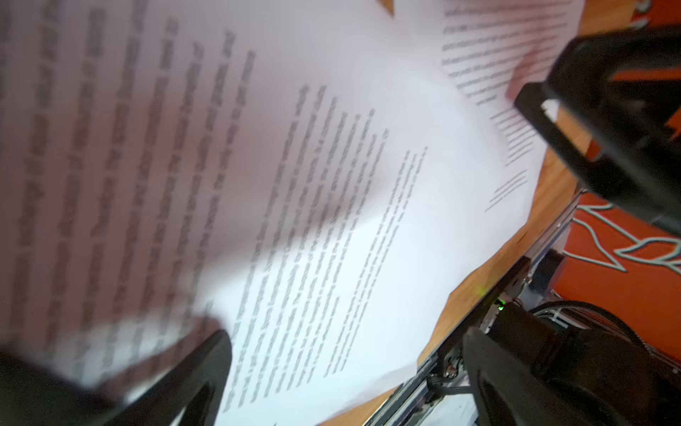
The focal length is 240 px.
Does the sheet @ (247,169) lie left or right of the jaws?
Confirmed: left.
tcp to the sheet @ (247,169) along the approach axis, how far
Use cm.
It's 1.7 cm.
